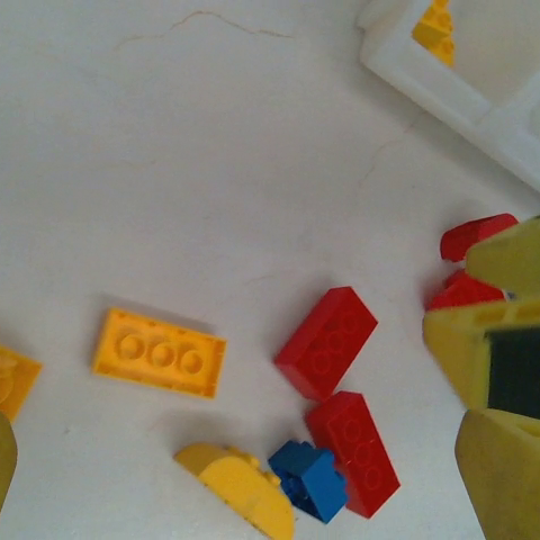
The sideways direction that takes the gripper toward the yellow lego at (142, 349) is left.
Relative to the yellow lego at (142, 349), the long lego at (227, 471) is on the right in the image.
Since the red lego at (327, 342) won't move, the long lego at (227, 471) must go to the right in the image to meet it.
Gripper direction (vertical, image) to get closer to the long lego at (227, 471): down.
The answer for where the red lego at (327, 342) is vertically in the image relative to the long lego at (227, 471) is up.
